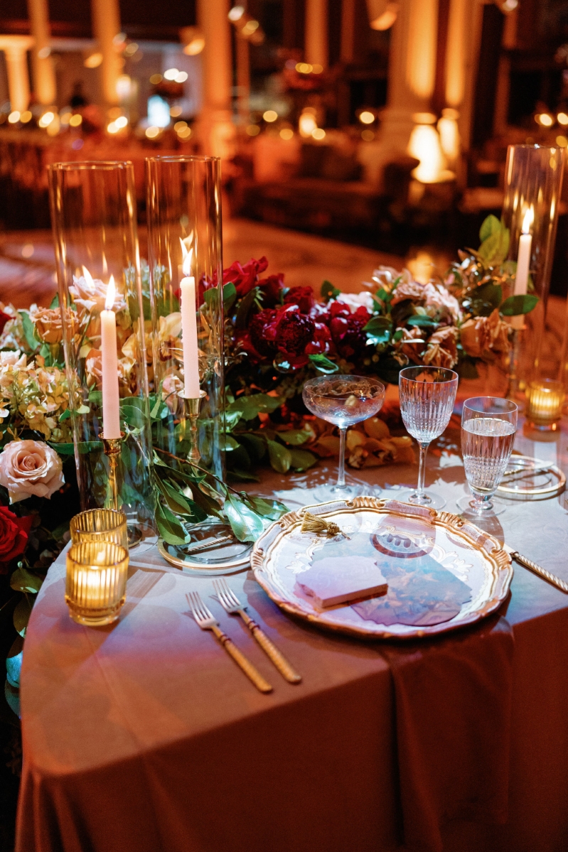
Q: Tell me how long the gold charger plate at x=394, y=545 is, end to end.
A: 1 foot.
Q: What's the camera's distance to the gold candlestick holder at x=114, y=483?
A: 5 feet.
